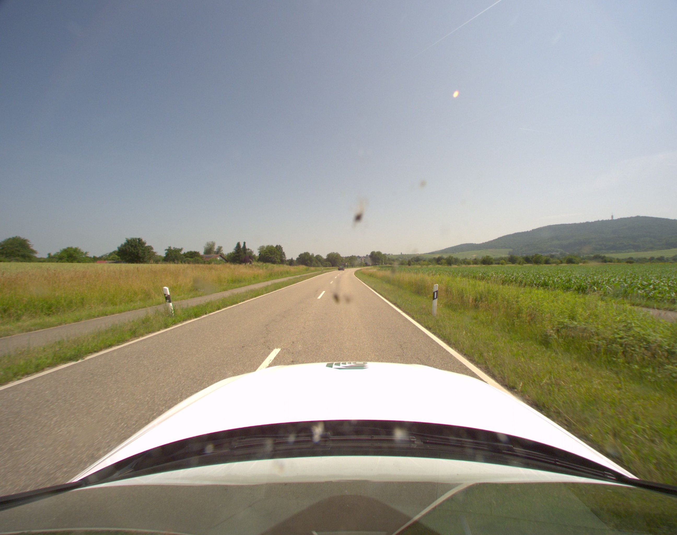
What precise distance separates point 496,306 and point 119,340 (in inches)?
407

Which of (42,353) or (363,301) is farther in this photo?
(363,301)

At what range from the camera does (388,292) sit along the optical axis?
13870 millimetres

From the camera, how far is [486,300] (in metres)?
8.73

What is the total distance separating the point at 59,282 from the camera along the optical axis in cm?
979

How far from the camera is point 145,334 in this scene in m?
5.83

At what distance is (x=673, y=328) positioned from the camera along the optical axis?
13.7 feet

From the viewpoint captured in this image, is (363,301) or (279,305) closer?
(279,305)

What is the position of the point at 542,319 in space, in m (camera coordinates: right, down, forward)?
(4.51, 1.20, 5.73)

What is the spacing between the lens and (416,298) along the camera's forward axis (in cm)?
1144

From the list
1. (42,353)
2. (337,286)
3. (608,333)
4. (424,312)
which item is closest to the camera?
(608,333)

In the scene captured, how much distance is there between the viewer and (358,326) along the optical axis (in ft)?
21.2

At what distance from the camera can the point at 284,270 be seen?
44.2 metres

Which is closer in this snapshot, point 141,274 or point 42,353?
point 42,353

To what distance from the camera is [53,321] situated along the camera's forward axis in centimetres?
799

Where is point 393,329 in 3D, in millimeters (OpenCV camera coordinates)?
(1219, 1521, 6130)

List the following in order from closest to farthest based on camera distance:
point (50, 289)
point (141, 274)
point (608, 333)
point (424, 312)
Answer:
point (608, 333) < point (424, 312) < point (50, 289) < point (141, 274)

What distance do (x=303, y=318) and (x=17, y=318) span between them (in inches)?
367

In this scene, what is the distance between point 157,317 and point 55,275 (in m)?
10.3

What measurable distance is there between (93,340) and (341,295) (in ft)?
32.8

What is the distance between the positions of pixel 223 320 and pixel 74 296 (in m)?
7.60

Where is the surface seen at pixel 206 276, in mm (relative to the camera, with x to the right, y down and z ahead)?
(-11103, 832, 20549)

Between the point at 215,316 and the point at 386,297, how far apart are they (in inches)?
302
